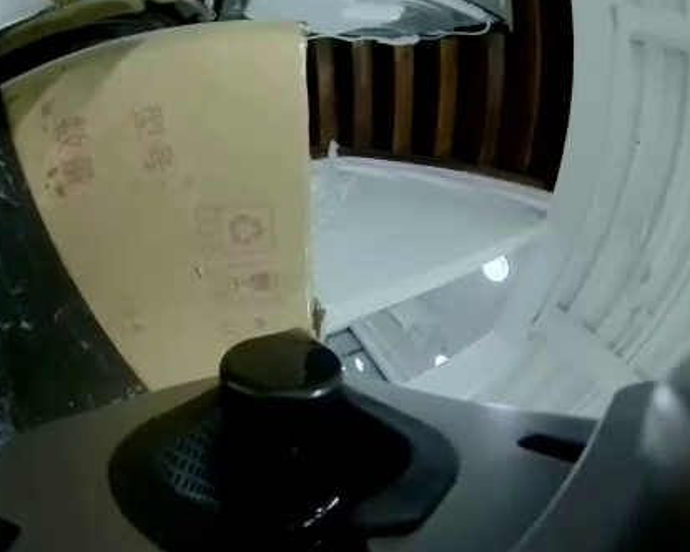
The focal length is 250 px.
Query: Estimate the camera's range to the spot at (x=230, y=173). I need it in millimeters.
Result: Its depth is about 180 millimeters.
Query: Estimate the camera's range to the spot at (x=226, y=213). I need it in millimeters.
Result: Its depth is about 197 millimeters.
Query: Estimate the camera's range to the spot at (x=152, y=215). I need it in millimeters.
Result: Its depth is about 168 millimeters.
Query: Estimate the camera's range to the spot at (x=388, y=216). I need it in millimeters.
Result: Its depth is about 1196 millimeters.
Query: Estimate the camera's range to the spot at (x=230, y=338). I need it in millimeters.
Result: Its depth is about 278 millimeters.
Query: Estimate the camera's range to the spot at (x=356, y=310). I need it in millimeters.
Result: Its depth is about 769 millimeters.
